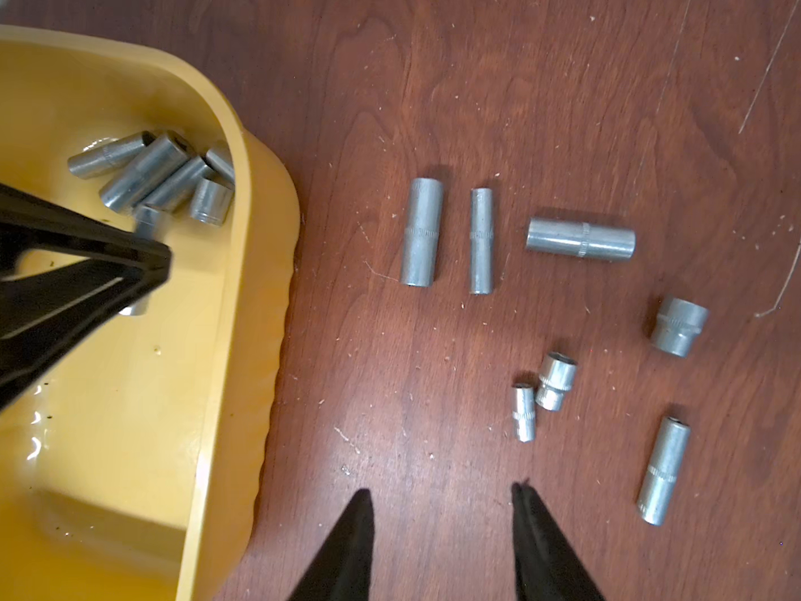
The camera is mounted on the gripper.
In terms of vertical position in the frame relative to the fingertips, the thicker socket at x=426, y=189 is further up.
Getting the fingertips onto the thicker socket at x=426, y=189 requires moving 1.3 cm left, 5.0 cm up and 11.7 cm forward.
